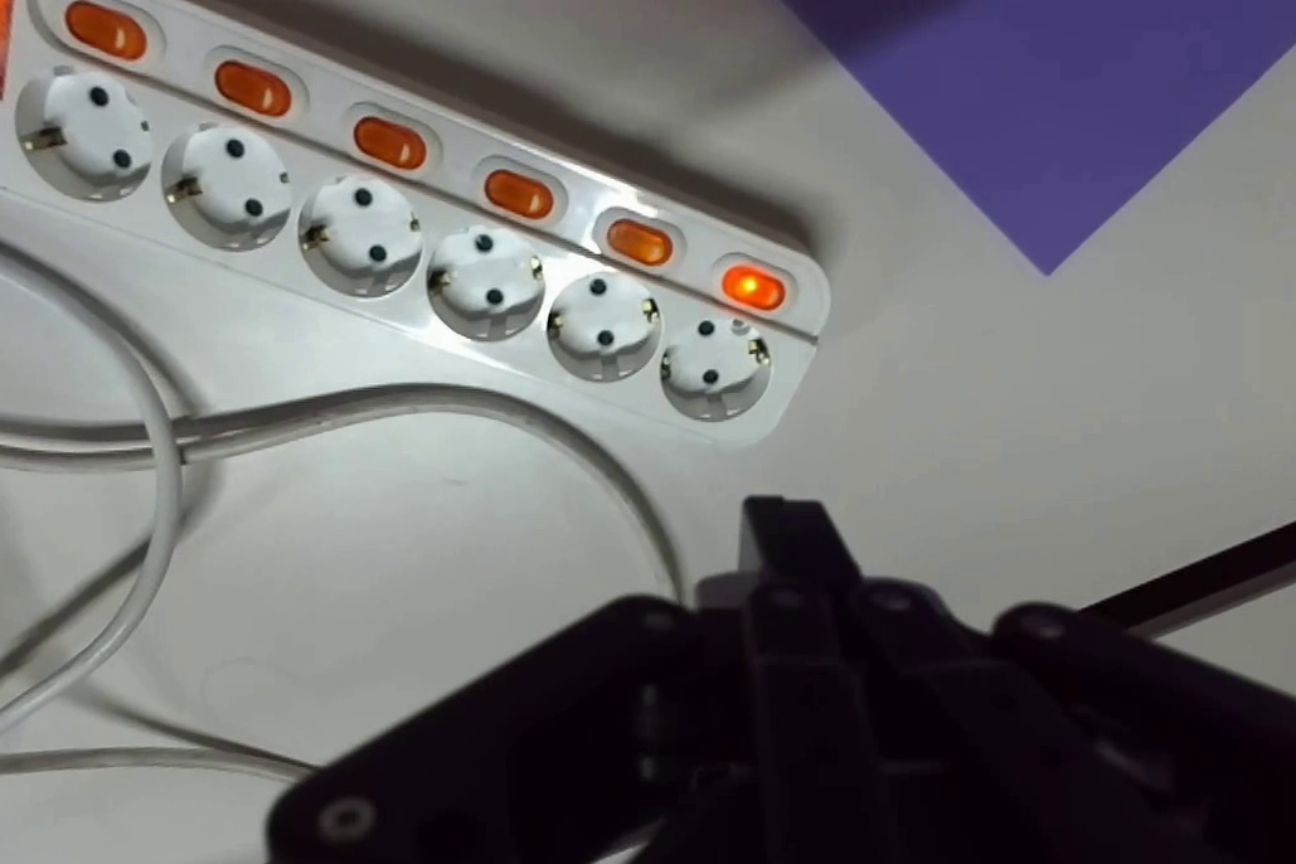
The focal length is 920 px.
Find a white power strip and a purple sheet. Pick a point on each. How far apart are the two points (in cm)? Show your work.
White power strip: pixel (373, 203), depth ≈ 30.6 cm
Purple sheet: pixel (1051, 96), depth ≈ 32.3 cm
Difference across the image ≈ 23.6 cm
Depth difference = 32.3 - 30.6 = 1.7 cm
Straight-line distance = √(difference across the image² + depth difference²) = √(23.6² + 1.7²) = 23.7 cm
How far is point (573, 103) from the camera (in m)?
0.315
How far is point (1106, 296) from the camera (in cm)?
36.1
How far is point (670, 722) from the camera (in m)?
0.122
